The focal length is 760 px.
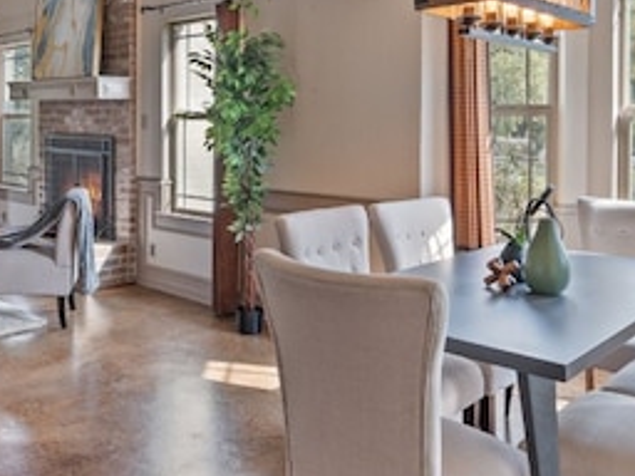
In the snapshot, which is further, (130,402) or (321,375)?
(130,402)

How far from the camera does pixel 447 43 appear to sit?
14.4ft

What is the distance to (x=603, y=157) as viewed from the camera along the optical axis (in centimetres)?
449

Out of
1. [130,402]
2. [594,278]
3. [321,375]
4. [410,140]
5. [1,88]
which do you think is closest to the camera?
[321,375]

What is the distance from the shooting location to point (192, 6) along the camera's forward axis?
5342mm

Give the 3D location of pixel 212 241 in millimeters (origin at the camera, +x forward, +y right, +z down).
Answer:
(5412, -763, 12)

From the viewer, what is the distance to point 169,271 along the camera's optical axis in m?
5.84

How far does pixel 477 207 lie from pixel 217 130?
1.64 meters

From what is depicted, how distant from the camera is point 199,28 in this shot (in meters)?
5.49

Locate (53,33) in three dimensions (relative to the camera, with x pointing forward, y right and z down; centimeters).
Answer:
(638, -235, -181)

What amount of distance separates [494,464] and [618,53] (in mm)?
3056

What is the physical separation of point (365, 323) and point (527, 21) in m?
1.50

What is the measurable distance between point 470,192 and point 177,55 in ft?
8.50

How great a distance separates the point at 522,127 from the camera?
4663mm

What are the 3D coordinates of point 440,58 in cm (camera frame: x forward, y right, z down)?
(442, 71, -106)

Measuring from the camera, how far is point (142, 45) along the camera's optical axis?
227 inches

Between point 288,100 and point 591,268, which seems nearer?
point 591,268

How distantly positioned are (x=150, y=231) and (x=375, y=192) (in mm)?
2140

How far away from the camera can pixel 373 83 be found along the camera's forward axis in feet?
15.0

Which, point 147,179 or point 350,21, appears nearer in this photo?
point 350,21

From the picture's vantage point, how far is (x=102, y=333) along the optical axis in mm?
4814

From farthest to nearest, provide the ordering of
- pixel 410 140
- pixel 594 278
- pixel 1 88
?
pixel 1 88, pixel 410 140, pixel 594 278

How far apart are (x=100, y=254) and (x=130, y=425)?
265 cm
